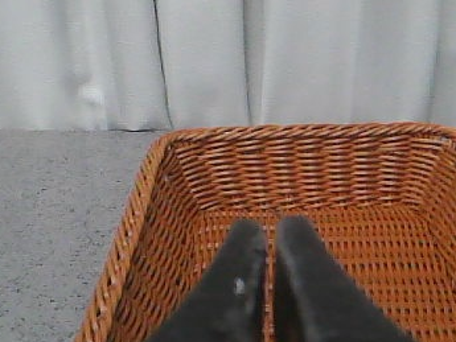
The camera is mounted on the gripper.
Q: lateral offset of the brown basket @ (411, 204) from the end effector's fingertips. (in mm)
Right 118 millimetres.
Estimate how much forward motion is left before the fingertips come level with the brown basket @ (411, 204). (in mm)
349 millimetres.
